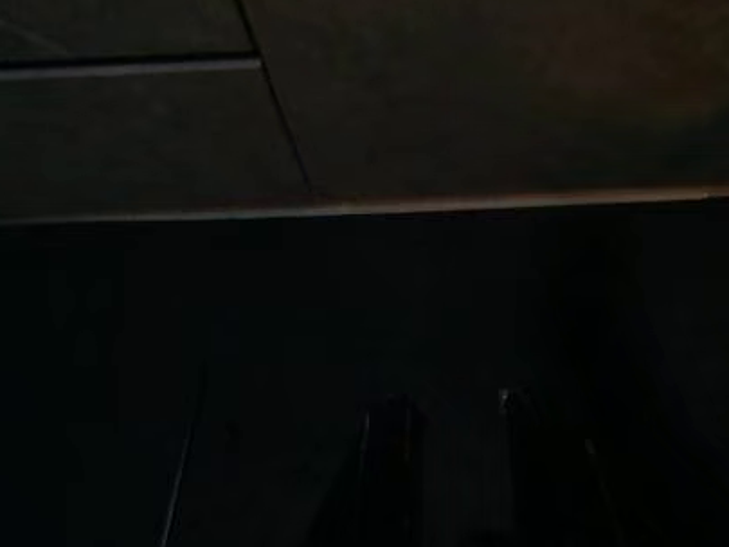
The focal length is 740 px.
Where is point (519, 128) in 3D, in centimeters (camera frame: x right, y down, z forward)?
(11.0, -10.2, 51.0)

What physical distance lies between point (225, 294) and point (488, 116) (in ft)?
1.153

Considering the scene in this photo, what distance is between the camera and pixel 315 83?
1.445 feet

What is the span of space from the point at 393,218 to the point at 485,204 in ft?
0.304

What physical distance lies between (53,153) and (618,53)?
1.282ft

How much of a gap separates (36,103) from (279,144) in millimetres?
158

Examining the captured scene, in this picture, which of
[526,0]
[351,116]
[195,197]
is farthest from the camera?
[195,197]

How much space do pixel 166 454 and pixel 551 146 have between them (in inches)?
17.67

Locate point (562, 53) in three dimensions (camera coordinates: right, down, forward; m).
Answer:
(0.111, -0.123, 0.402)

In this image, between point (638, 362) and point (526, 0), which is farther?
point (638, 362)

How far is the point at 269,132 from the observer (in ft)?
1.678

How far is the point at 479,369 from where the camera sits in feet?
2.324

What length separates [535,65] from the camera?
0.417 metres

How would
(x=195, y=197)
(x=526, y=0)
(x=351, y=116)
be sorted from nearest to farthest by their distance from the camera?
(x=526, y=0) < (x=351, y=116) < (x=195, y=197)

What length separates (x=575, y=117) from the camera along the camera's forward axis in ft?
1.602

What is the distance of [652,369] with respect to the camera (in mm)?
696

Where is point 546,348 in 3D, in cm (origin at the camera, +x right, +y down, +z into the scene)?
(18.0, 7.3, 70.8)

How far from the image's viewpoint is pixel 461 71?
42.4 centimetres

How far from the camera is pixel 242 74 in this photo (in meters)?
0.425

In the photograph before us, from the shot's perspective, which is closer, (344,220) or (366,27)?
(366,27)

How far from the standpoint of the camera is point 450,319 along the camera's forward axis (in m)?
0.719

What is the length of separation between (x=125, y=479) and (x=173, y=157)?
1.054ft

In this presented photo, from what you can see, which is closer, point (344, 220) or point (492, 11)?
point (492, 11)
